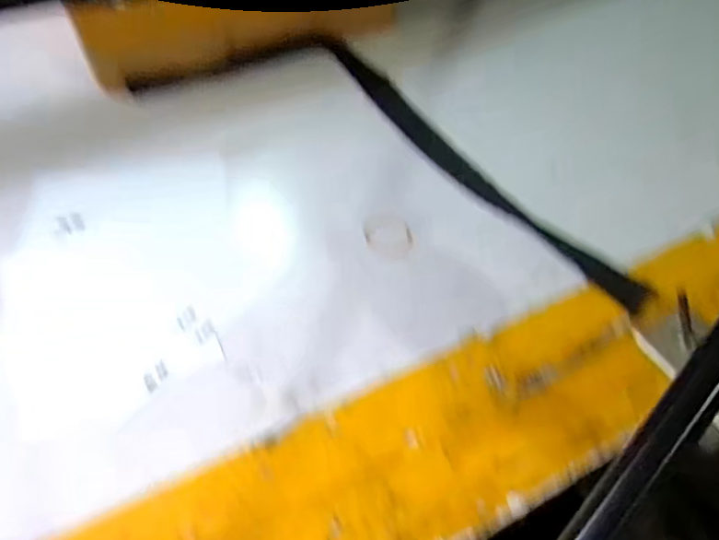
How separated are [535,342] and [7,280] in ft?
1.304

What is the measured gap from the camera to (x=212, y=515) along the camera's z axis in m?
0.316

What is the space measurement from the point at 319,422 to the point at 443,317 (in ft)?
0.382

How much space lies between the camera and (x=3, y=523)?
357mm

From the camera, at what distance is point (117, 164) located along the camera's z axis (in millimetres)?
511

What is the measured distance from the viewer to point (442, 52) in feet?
2.056

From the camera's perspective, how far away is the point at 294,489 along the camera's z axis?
1.065 feet

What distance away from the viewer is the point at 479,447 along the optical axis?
13.29 inches

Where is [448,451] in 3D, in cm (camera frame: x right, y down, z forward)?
(5.6, 11.2, 33.6)

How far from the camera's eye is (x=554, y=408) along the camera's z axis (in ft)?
1.153

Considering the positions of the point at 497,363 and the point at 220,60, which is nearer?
the point at 497,363

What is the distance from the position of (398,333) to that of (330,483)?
113mm

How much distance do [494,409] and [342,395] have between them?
0.101 metres

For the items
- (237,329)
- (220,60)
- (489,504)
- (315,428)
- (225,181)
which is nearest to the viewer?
(489,504)

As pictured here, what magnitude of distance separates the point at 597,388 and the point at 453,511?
5.01 inches

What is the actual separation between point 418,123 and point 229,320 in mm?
277

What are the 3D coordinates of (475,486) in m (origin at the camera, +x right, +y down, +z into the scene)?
(0.069, 0.129, 0.322)

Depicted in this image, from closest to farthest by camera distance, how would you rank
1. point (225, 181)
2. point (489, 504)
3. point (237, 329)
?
point (489, 504) → point (237, 329) → point (225, 181)

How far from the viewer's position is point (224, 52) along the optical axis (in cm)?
58.1

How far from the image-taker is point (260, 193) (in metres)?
0.492

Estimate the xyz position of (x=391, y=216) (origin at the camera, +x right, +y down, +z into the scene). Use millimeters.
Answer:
(28, -47, 471)

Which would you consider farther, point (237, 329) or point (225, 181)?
point (225, 181)
